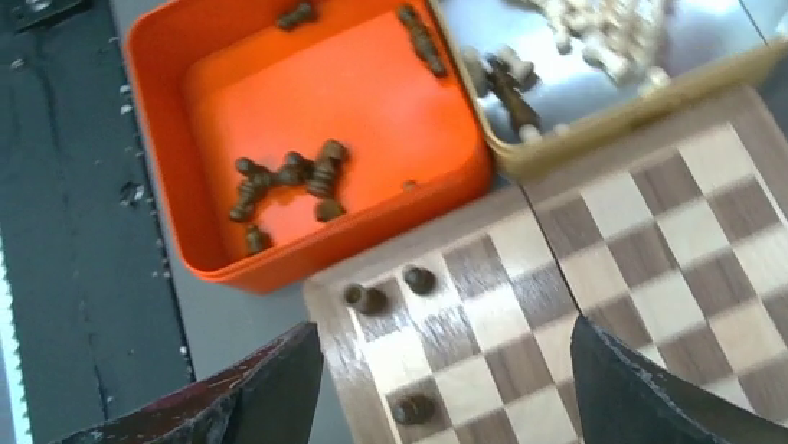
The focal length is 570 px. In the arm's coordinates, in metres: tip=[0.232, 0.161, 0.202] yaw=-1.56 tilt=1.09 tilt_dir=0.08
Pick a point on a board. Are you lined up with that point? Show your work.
Board: at (692, 286)
Going straight down, the gripper lands at: (488, 362)
Gap right in the picture ≈ 0.110 m
Gap up in the picture ≈ 0.040 m
Picture right, in the arm's axes = (cos(yaw), sin(yaw)) = (cos(-1.56), sin(-1.56)) = (0.011, -1.000)
Picture up, in the arm's axes = (-sin(yaw), cos(yaw)) = (1.000, 0.011)
Move = gap right × picture right + gap up × picture up = 0.110 × (0.011, -1.000) + 0.040 × (1.000, 0.011) = (0.041, -0.110) m
New position = tip + move = (0.232, 0.161) + (0.041, -0.110) = (0.273, 0.051) m
Length of the move = √(0.041² + (-0.110)²) = 0.117 m
Lined up (within 0.02 m)? 0.117 ≥ 0.02, so no
